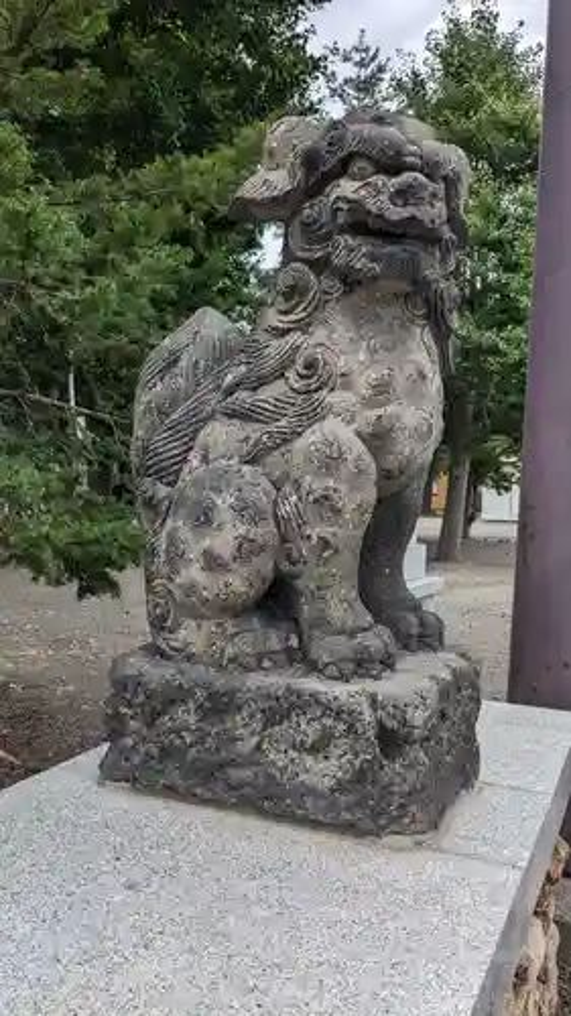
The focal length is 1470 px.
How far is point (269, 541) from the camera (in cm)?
195.7
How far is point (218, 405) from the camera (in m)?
2.054
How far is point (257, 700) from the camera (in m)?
1.908
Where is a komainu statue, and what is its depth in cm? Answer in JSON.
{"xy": [303, 506], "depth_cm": 195.8}
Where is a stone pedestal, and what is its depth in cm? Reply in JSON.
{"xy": [301, 740], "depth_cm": 188.2}
